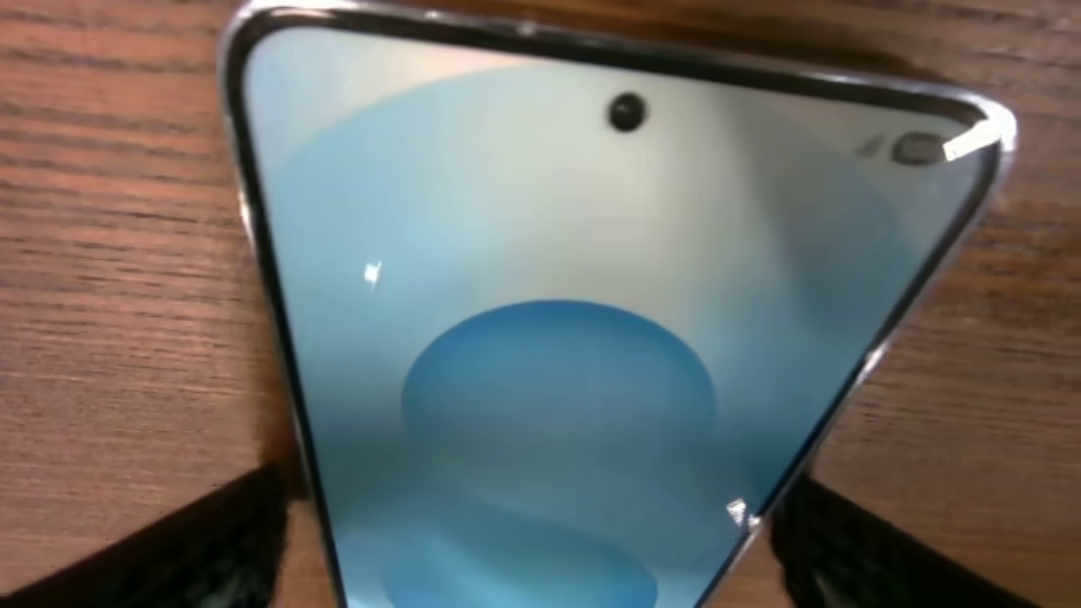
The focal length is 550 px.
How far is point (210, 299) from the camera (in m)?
0.070
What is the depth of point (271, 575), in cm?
9.0
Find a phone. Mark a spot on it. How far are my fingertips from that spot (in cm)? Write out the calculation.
Where the fingertips would meet: at (536, 499), depth: about 9.5 cm
Phone: at (602, 237), depth: about 5.9 cm
Ahead = object depth - fingertip depth = 5.9 - 9.5 = -3.6 cm
Right of the fingertips: about 0.7 cm
Down from the fingertips: about -4.1 cm
Straight-line distance = sqrt(ahead^2 + right^2 + down^2) = sqrt((-3.6)^2 + 0.7^2 + (-4.1)^2) = 5.5 cm
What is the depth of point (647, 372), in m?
0.070
